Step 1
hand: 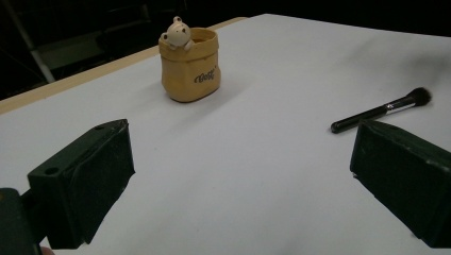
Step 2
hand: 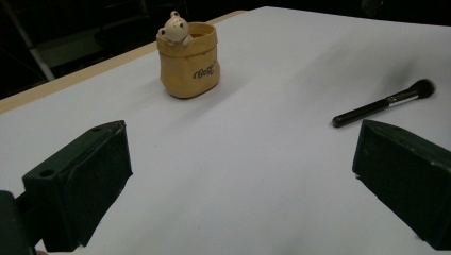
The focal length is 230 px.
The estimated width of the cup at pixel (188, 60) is 2.8 in.
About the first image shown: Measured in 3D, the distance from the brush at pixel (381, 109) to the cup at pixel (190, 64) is 9.1 in.
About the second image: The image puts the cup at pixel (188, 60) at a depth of 11.0 in.
